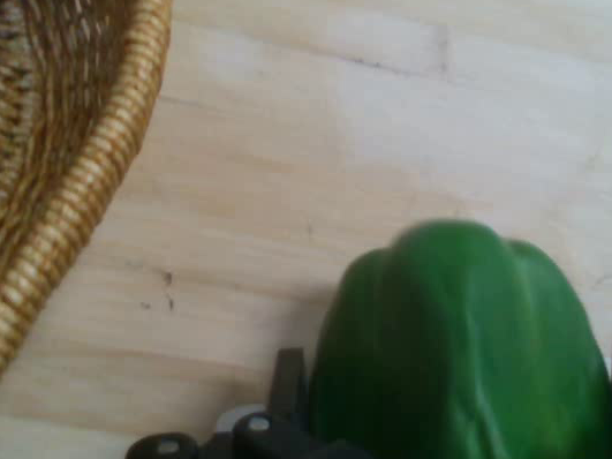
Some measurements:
Which sits in front relative to the camera, point (568, 47) or the glossy green bell pepper at (466, 350)? Use a full sentence.
Looking at point (568, 47) and the glossy green bell pepper at (466, 350), the camera sits closer to the glossy green bell pepper at (466, 350).

What's the camera depth reading for point (16, 306)? In centimeters, please. Tell me briefly.
Point (16, 306) has a depth from the camera of 13.9 cm.

In terms of depth, which comes first from the camera: point (357, 408) or point (218, 16)? Use a full sentence.
Measured from the camera, the closer of point (357, 408) and point (218, 16) is point (357, 408).

How far back from the lens is point (344, 224)? In centimeters, please. Tell me briefly.
The scene depth at point (344, 224) is 23.8 cm.

How far into the scene is point (187, 279), counting from the camera? In centimeters, please. Tell me briefly.
The image puts point (187, 279) at a depth of 22.3 cm.

